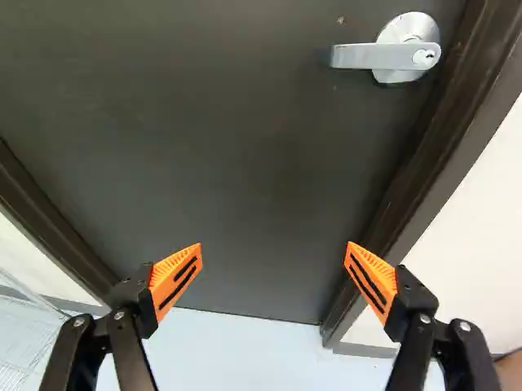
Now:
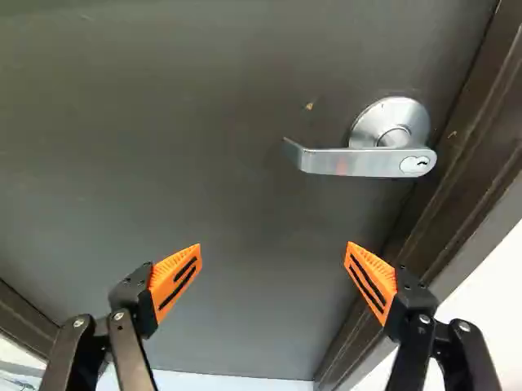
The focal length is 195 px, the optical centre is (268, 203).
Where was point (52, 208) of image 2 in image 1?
[113, 128]
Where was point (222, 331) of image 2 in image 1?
[243, 262]
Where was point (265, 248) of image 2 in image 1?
[290, 169]
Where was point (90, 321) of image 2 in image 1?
on the gripper
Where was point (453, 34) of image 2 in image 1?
out of view
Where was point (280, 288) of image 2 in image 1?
[299, 214]
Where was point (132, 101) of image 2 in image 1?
[196, 17]
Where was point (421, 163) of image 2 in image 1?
[429, 56]
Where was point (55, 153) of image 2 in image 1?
[125, 70]
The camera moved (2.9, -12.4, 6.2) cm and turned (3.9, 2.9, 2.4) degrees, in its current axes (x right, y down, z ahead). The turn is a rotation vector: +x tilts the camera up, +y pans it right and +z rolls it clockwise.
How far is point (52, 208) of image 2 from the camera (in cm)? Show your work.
In image 1: (113, 128)
Lens distortion: too large to triangulate
Estimated depth ≈ 32.6 cm
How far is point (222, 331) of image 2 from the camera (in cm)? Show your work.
In image 1: (243, 262)
Lens distortion: small
Without the rotation = (243, 262) rotated by (-3.9, -2.9, -2.4) degrees = (235, 279)
Parallax in y = 279 - 331 = -52 px
Pixels from centre = 279 - 203 = 76 px
Depth = (focal length * move down - pixels from centre * move ahead) / parallax = (195 * (-12.4) - 76 * 6.2) / (-52) = (-2418 - 471.2) / (-52) = -2889.2 / (-52) = 55.6 cm
